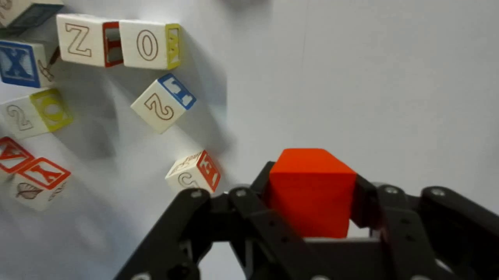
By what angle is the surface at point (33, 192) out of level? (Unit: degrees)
5
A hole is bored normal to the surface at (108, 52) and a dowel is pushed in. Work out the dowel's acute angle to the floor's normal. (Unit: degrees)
87
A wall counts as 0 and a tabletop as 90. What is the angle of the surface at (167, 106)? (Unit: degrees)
89
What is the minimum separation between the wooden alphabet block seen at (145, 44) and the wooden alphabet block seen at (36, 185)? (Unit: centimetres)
13.9
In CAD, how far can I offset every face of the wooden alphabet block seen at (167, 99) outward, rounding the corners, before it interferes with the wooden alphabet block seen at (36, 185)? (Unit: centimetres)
11.5
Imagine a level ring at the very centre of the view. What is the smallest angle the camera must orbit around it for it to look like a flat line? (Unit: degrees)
65
